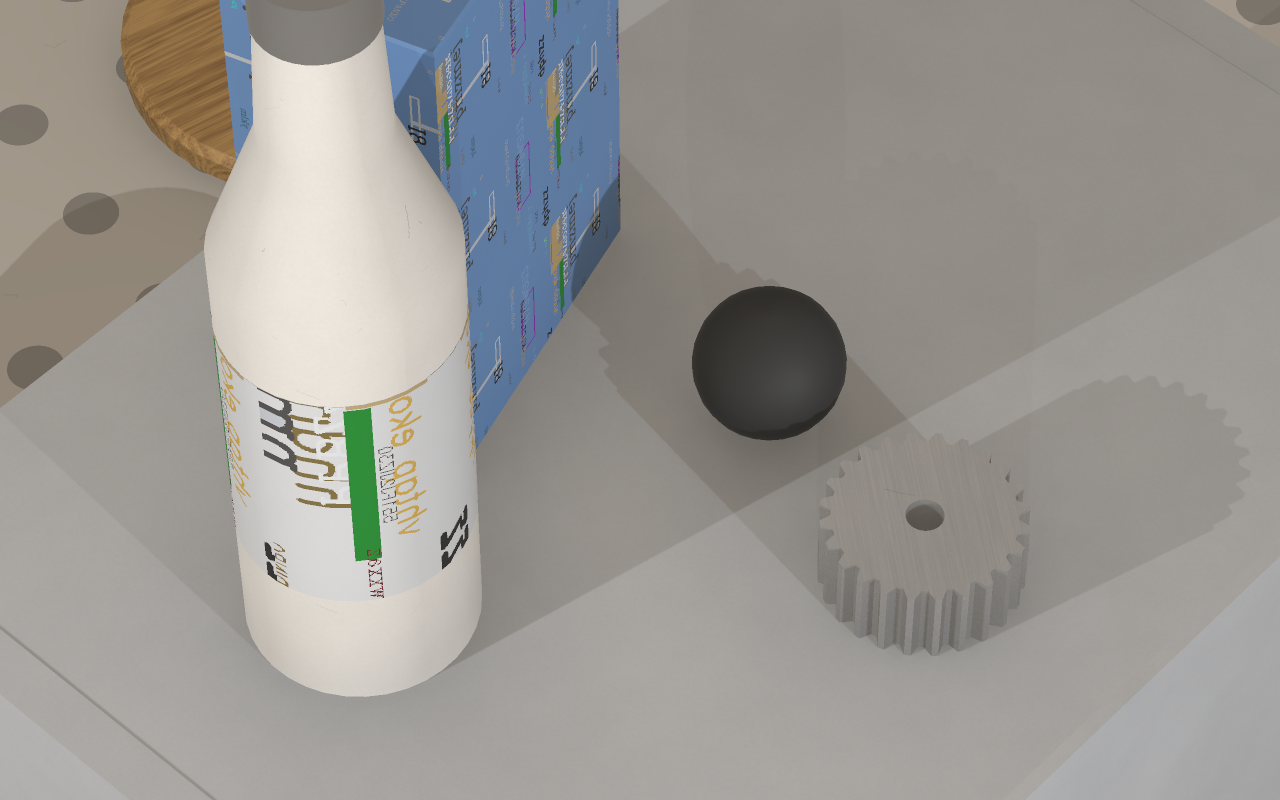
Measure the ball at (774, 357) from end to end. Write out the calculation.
Physical size ≈ 3.9 cm
Edges: (715, 417), (823, 308)
Apparent size = √((823 - 715)² + (417 - 308)²) = 153 px
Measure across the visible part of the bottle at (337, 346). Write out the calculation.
Physical size ≈ 5.9 cm
Edges: (215, 353), (469, 339)
Apparent size = √((469 - 215)² + (353 - 339)²) = 254 px
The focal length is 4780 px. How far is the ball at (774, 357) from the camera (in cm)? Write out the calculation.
Distance from the camera = focal length × physical size / apparent size = 4780 × 3.9 / 153 = 121.8 cm
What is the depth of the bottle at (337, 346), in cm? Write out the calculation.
Distance from the camera = focal length × physical size / apparent size = 4780 × 5.9 / 254 = 111.0 cm
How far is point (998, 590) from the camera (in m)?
1.19
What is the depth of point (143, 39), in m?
1.70
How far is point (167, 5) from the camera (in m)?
1.71
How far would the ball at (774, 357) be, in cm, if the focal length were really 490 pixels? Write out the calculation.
Distance from the camera = focal length × physical size / apparent size = 490 × 3.9 / 153 = 12.5 cm
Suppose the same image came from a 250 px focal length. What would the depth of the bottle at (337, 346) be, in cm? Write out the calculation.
Distance from the camera = focal length × physical size / apparent size = 250 × 5.9 / 254 = 5.8 cm
